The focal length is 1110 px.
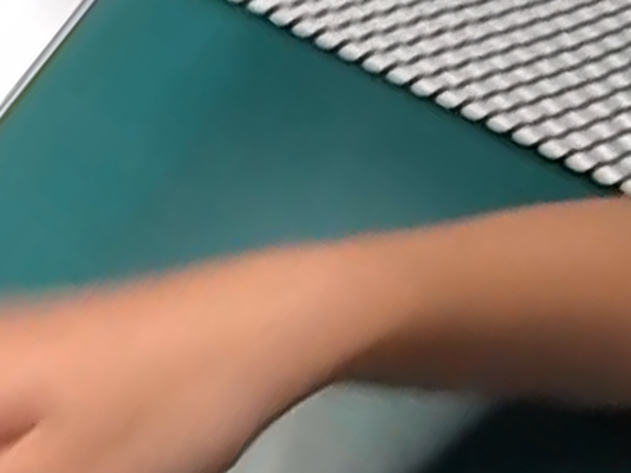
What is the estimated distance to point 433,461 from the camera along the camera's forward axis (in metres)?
0.39

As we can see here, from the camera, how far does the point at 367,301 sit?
0.26 m

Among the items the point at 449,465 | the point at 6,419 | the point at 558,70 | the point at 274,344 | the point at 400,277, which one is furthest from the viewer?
the point at 558,70

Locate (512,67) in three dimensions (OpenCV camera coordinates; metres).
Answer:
(0.088, -0.075, 0.500)

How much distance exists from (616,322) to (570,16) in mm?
242

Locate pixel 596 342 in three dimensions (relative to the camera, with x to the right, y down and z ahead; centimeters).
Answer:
(8.2, 3.1, 32.4)

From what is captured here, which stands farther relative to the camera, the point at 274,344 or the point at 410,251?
the point at 410,251

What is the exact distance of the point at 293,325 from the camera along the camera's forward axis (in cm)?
24.1

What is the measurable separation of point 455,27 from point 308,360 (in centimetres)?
30.9

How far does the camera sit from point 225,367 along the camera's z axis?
22.8 centimetres

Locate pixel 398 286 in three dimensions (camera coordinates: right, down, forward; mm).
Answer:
(20, 12, 264)

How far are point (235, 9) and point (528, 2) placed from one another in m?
0.14

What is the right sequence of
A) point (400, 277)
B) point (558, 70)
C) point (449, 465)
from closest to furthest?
point (400, 277), point (449, 465), point (558, 70)

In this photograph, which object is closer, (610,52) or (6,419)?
(6,419)

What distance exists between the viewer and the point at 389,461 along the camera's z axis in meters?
0.39

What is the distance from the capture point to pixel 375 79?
49.5 cm

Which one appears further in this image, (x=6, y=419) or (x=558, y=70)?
(x=558, y=70)

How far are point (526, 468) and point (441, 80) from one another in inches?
7.28

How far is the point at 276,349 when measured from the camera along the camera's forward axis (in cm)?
23.6

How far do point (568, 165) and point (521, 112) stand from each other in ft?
0.11

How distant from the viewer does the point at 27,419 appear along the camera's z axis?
8.45 inches

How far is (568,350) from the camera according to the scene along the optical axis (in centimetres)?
32.0

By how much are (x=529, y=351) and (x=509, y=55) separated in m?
0.23
